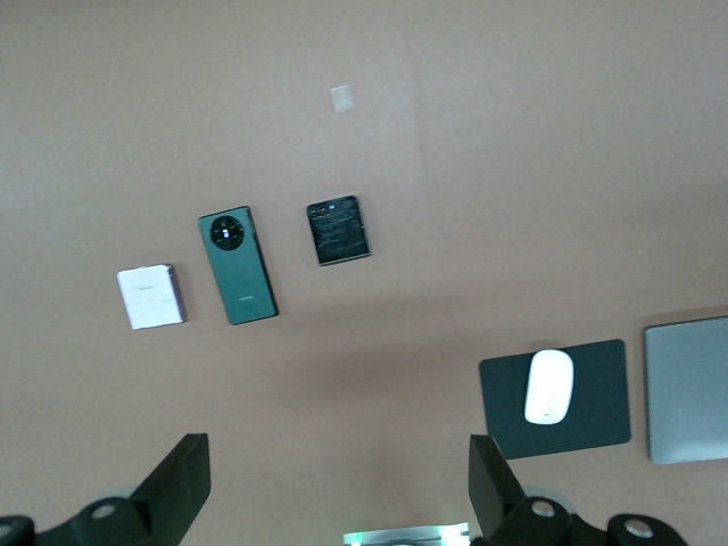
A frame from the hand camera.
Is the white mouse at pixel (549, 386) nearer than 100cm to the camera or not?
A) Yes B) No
A) Yes

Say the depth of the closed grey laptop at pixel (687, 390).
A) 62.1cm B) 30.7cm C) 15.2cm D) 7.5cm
A) 62.1cm

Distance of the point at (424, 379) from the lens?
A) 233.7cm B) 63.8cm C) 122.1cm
B) 63.8cm

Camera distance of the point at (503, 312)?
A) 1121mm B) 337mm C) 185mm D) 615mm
D) 615mm

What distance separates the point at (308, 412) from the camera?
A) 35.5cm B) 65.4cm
B) 65.4cm

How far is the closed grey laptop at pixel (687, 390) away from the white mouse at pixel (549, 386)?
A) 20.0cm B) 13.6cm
A) 20.0cm

